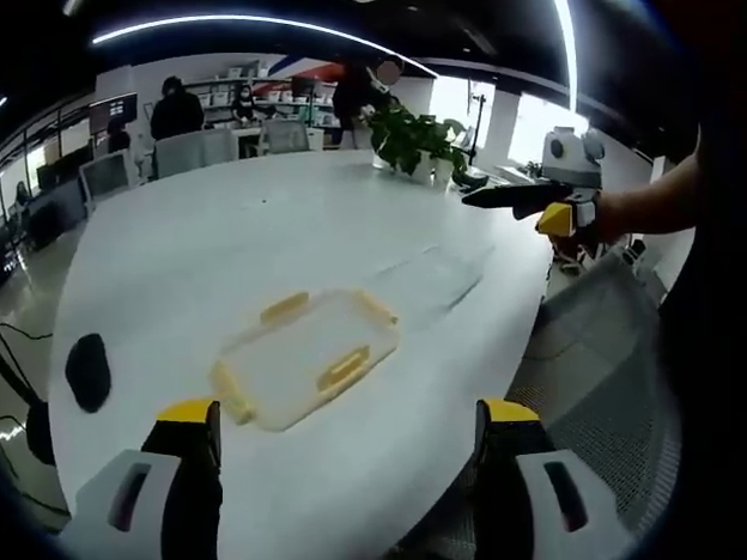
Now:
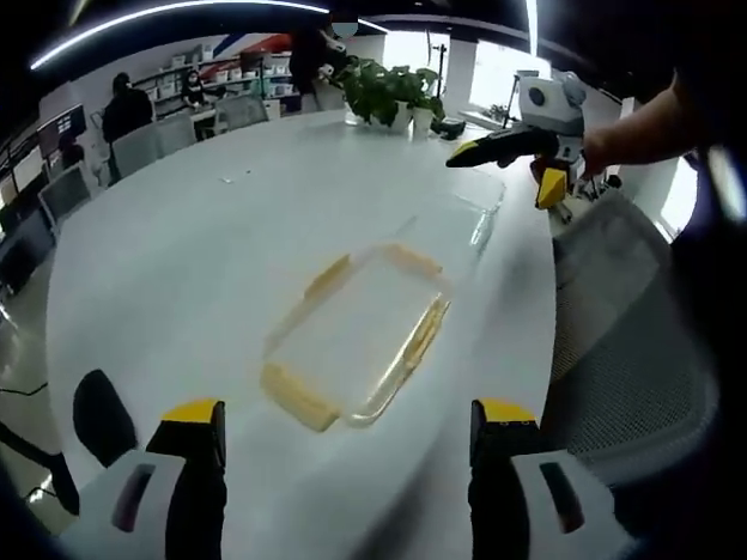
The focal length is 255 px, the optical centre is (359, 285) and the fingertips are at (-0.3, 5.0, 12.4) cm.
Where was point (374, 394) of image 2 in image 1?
[290, 409]
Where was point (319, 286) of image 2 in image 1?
[273, 314]
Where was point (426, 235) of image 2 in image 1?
[397, 287]
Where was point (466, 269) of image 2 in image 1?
[422, 325]
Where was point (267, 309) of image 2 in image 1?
[232, 323]
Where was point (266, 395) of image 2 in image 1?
[209, 386]
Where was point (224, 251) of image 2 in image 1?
[221, 267]
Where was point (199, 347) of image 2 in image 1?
[174, 340]
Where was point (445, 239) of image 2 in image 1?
[414, 295]
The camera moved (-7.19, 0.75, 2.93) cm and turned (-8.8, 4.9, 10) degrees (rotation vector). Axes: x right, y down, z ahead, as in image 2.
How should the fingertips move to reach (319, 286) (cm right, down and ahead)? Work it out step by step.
In image 1: (273, 314)
Lens distortion: small
Without the rotation = (273, 314) rotated by (8.8, -4.9, -10) degrees = (252, 292)
Shift in x = 252 − 319 = -67 px
Pixels from centre = 252 − 359 = -107 px
Depth = (focal length × move right − pixels from centre × move ahead) ÷ shift = (255 × (-7.19) − (-107) × 2.93) ÷ (-67) = (-1833.45 − (-313.51)) ÷ (-67) = -1519.94 ÷ (-67) = 22.7 cm
Right of the camera = (x − centre x) × depth ÷ focal length = (319 − 359) × 22.7 ÷ 255 = -3.6 cm
Down from the camera = (y − centre y) × depth ÷ focal length = (286 − 285) × 22.7 ÷ 255 = 0.1 cm
From the fingertips = (right, down, depth) − fingertips = (-3.6, 0.1, 22.7) − (-0.3, 5.0, 12.4) = (-3.3, -4.9, 10.3) cm
If I closed now, would that point be between the fingertips? no
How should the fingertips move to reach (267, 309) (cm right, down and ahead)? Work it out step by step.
In image 1: (232, 323)
Lens distortion: too large to triangulate
Estimated depth ≈ 22.4 cm
Right of the camera ≈ -8.5 cm
Down from the camera ≈ 2.2 cm
From the fingertips = (right, down, depth) − fingertips = (-8.5, 2.2, 22.4) − (-0.3, 5.0, 12.4) = (-8.2, -2.8, 10.0) cm
If I closed now, would that point be between the fingertips? no
